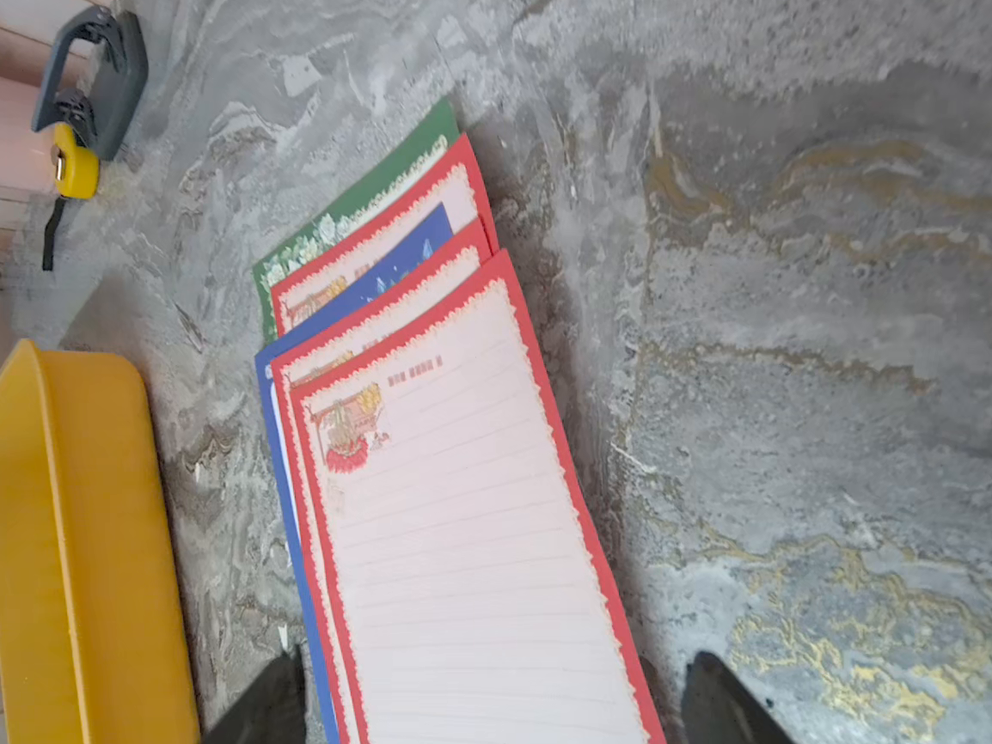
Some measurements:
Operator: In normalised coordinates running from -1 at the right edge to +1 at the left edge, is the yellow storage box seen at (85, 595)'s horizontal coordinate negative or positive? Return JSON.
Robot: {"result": "positive"}
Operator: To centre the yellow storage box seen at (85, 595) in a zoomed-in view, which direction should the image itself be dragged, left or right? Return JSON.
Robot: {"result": "right"}
